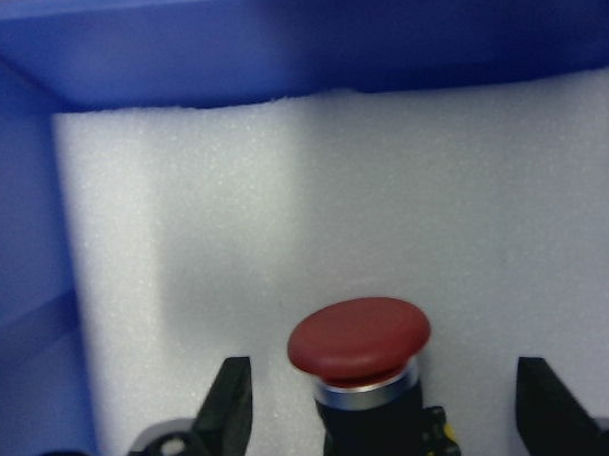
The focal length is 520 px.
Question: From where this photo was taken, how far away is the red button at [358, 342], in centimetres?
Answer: 12.9 cm

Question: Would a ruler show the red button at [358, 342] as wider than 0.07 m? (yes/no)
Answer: no

